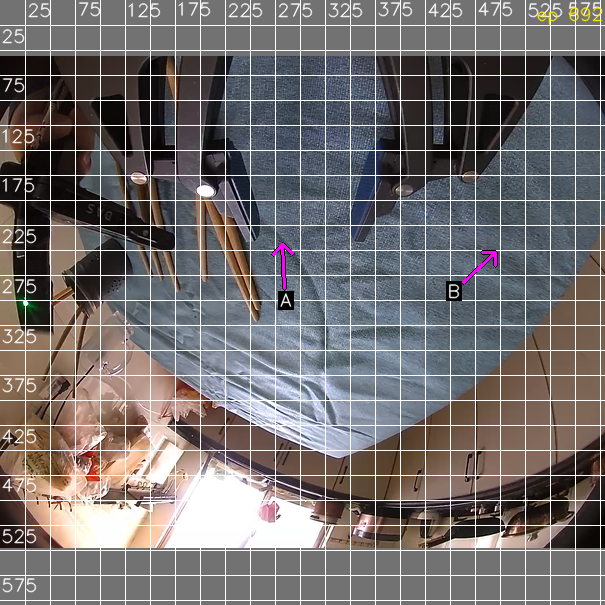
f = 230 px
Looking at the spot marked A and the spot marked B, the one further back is the spot marked A.
